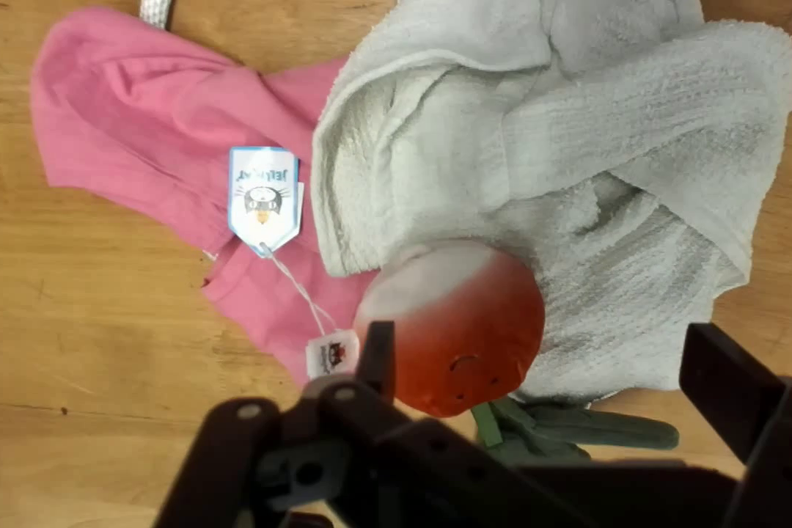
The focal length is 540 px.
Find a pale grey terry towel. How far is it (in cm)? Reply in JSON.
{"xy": [568, 155], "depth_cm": 21.7}
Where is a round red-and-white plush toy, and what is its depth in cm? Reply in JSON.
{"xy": [455, 326], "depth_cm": 20.8}
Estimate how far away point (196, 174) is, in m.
0.265
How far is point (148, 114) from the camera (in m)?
0.282
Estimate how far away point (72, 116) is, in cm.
26.7
